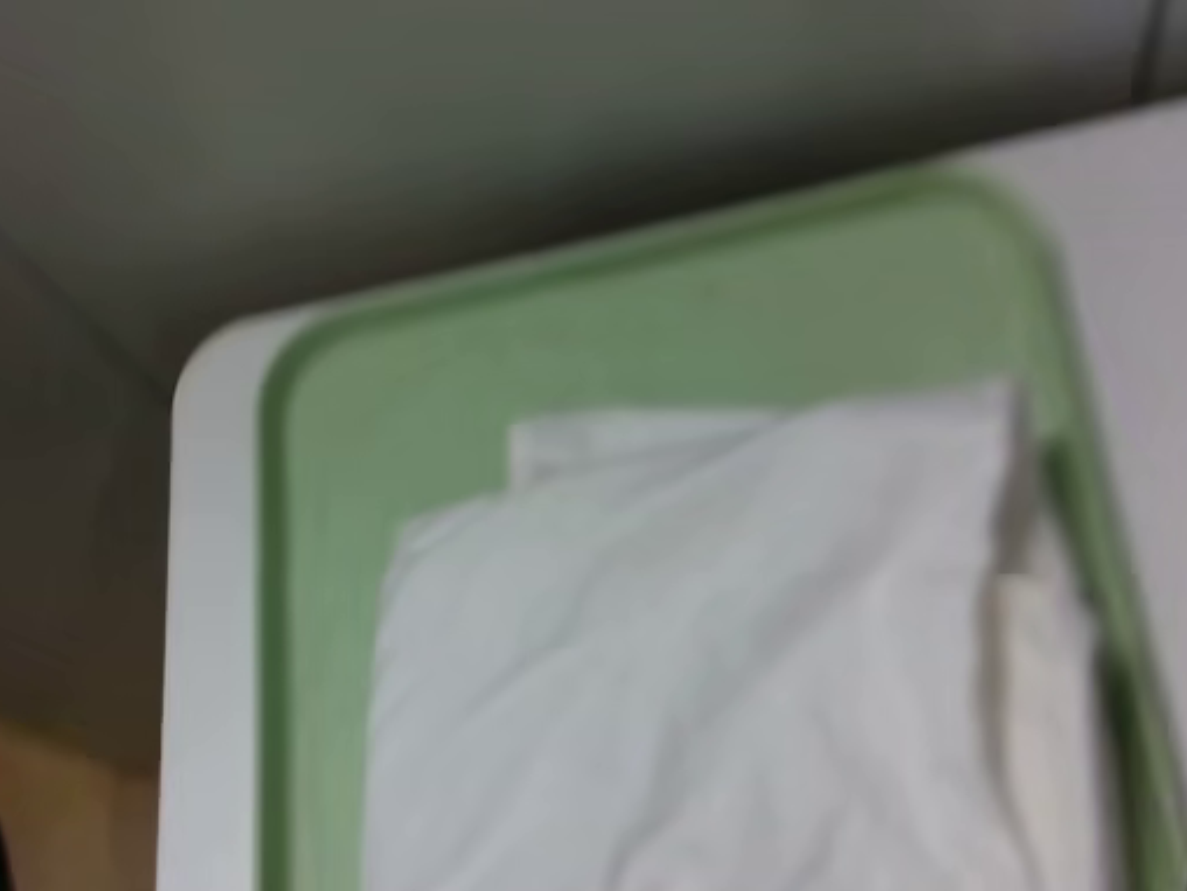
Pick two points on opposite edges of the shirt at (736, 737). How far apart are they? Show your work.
Physical size ≈ 20.5 cm
Edge pixels: (369, 737), (1106, 737)
Size in the image = 1106 - 369 = 737 px
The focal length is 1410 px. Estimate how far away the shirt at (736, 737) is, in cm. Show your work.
Depth = focal length · physical size / size in the image = 1410 · 20.5 / 737 = 39.2 cm
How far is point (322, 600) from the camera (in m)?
0.453
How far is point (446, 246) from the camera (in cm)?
53.3
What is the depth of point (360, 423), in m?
0.467
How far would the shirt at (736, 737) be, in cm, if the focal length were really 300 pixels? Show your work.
Depth = focal length · physical size / size in the image = 300 · 20.5 / 737 = 8.3 cm
